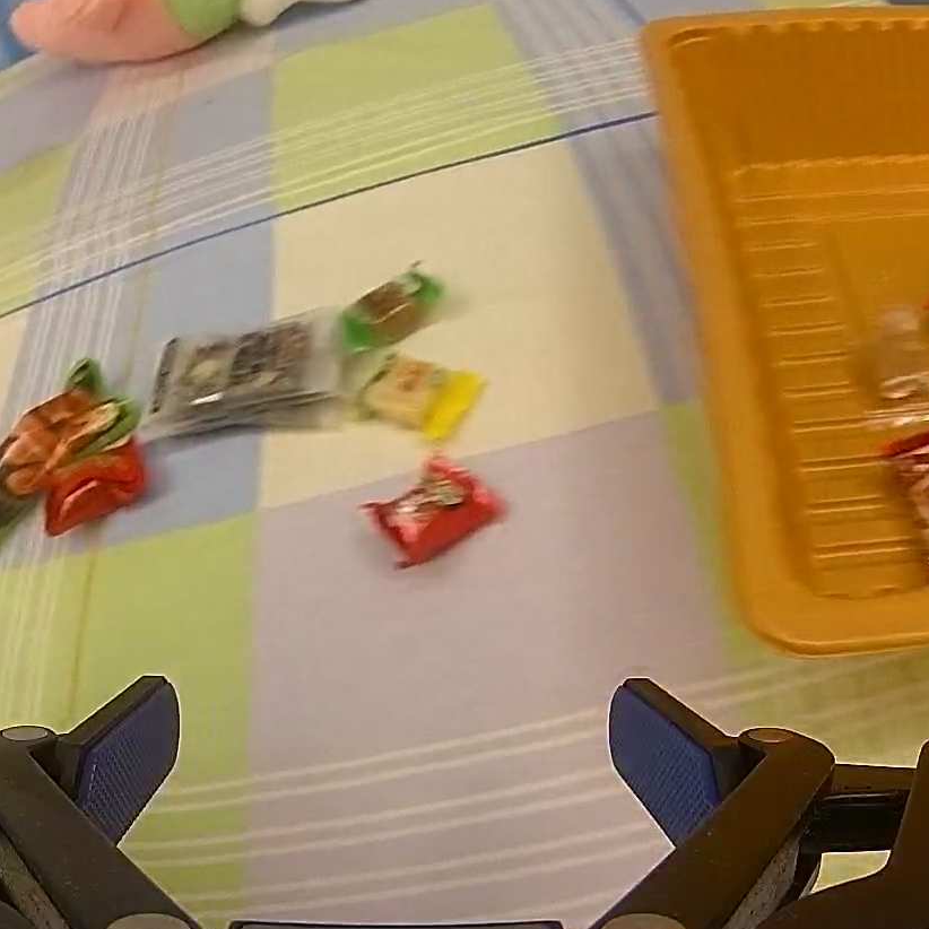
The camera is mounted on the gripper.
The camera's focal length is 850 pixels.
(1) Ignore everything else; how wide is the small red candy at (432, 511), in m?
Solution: approximately 0.024 m
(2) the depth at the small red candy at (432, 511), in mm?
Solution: approximately 267 mm
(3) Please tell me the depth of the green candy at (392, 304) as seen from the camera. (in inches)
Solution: approximately 12.8 in
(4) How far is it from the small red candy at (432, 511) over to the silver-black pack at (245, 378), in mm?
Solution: approximately 96 mm
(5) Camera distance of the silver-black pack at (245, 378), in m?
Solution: approximately 0.314 m
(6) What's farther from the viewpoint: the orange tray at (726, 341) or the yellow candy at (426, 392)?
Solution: the yellow candy
